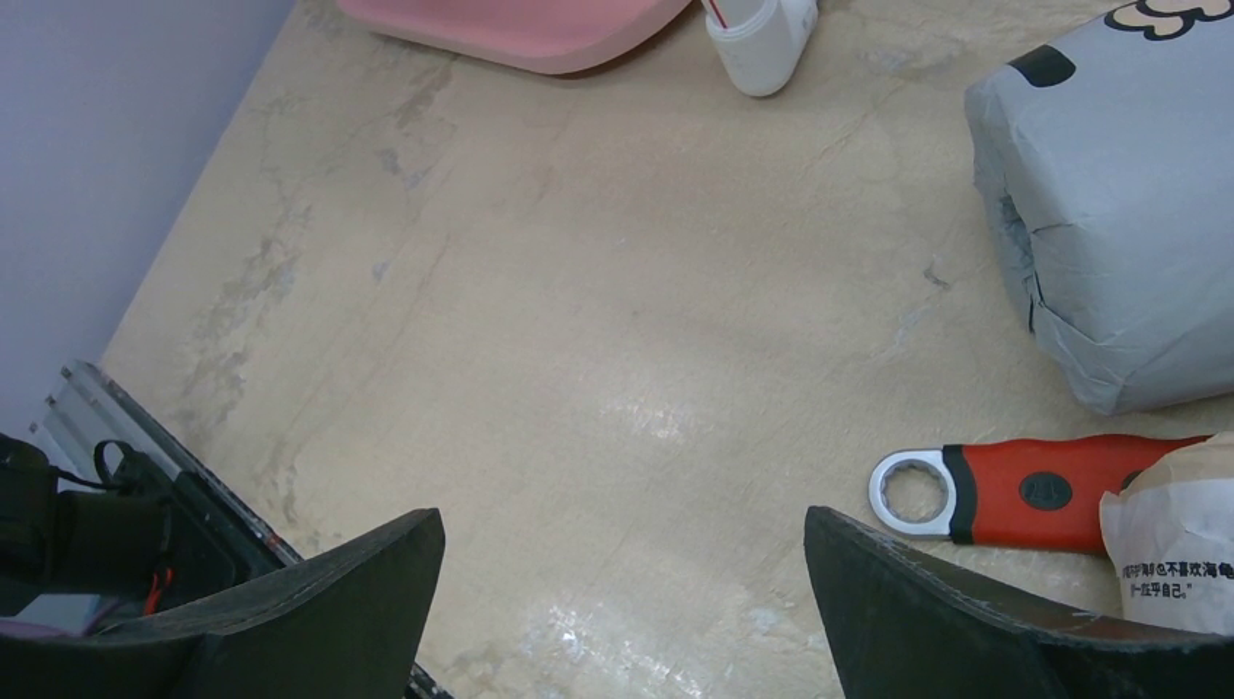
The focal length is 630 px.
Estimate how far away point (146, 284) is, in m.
0.605
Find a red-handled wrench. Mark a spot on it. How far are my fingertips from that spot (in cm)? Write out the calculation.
Where the fingertips would meet: at (618, 513), depth ≈ 14.6 cm
Red-handled wrench: at (1026, 487), depth ≈ 20.4 cm
Forward = object depth − fingertip depth = 20.4 − 14.6 = 5.8 cm
Right of the fingertips ≈ 13.3 cm
Down from the fingertips ≈ 0.6 cm
Straight-line distance = √(forward² + right² + down²) = √(5.8² + 13.3² + 0.6²) = 14.5 cm
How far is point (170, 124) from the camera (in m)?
0.609
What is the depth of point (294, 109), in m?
0.566
